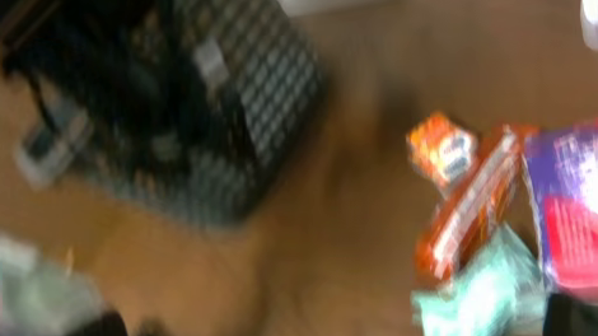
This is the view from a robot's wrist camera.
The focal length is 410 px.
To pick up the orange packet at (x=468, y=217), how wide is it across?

5.4 cm

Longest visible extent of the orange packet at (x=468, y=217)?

19.0 cm

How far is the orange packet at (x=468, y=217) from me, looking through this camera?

40.0 cm

